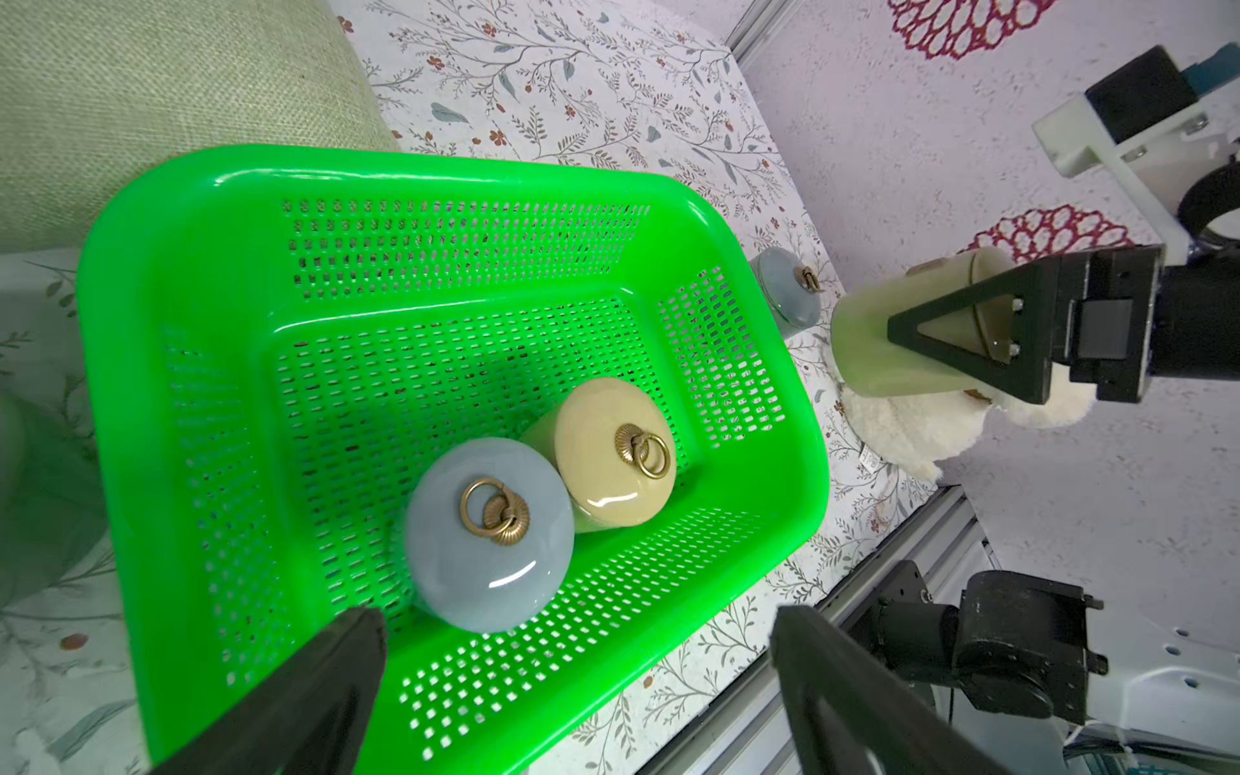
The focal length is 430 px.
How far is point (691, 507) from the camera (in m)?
0.340
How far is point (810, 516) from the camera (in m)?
0.281
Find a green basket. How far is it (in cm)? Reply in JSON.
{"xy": [342, 310], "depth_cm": 27.0}
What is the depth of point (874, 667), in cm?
7.6
